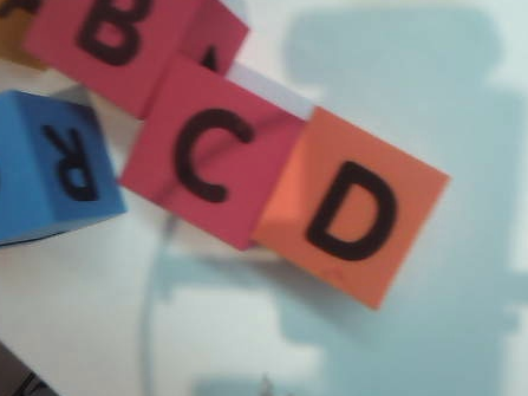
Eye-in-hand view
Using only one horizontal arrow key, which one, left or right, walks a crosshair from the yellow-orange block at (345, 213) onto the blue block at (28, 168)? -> left
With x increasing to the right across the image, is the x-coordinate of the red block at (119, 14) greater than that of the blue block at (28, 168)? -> yes
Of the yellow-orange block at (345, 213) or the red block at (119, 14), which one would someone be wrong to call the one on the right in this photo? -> the red block
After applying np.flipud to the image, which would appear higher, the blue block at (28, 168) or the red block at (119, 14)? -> the blue block
